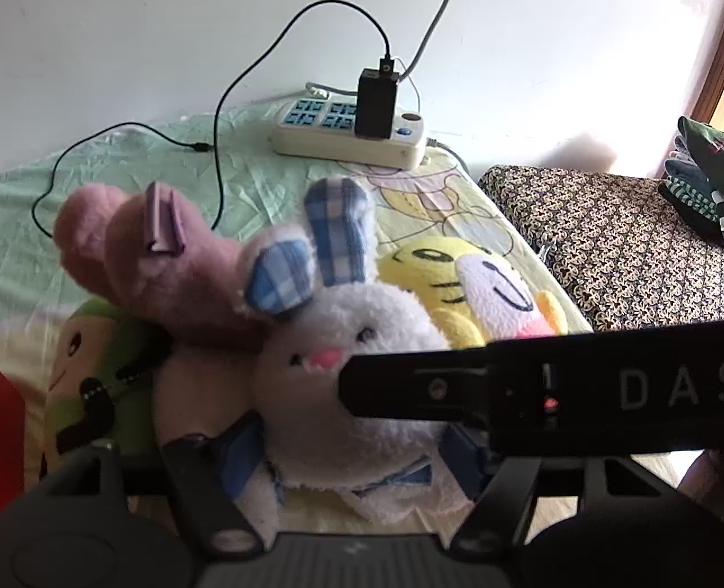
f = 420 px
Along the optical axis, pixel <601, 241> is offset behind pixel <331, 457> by 47.6 centimetres.
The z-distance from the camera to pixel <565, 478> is 8.2 centimetres.
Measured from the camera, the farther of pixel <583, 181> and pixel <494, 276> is pixel <583, 181>.
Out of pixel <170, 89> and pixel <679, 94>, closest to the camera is pixel <170, 89>.
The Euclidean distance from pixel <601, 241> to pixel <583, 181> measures 19.7 centimetres.
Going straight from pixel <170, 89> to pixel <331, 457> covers 52.1 centimetres.
